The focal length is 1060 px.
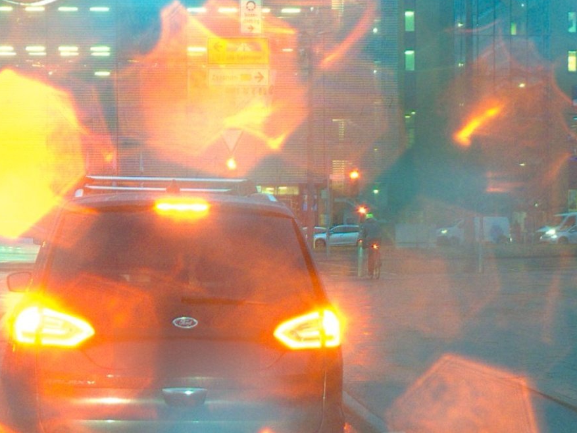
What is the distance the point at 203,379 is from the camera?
5050mm

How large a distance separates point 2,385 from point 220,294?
1.12m

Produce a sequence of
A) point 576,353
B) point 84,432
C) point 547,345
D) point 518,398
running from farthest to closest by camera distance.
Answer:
point 547,345 → point 576,353 → point 518,398 → point 84,432

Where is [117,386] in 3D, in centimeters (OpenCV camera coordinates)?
(-81, 77, 497)

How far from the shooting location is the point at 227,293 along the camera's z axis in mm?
5107

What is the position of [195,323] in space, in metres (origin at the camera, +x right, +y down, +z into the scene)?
(-0.45, 0.49, 5.09)

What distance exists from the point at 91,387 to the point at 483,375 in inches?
271

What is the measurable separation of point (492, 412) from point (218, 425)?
484cm

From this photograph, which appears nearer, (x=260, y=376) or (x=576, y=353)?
(x=260, y=376)

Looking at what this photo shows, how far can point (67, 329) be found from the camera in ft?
16.4

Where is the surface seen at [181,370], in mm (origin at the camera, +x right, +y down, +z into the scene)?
(-508, 699, 5009)

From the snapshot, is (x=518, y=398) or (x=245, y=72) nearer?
(x=518, y=398)

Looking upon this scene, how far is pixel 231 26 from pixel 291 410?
2315cm

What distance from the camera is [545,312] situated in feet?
54.6

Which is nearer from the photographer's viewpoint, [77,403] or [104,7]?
[77,403]

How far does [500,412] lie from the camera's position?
9312 mm

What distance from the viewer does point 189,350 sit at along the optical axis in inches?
198

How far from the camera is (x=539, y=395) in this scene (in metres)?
10.0

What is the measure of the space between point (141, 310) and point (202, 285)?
32 cm

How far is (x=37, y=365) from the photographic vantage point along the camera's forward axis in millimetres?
4976

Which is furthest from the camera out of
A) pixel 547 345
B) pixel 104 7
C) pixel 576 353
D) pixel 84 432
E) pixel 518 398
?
pixel 104 7

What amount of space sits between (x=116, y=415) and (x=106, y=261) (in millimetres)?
701

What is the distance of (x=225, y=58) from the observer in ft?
90.5
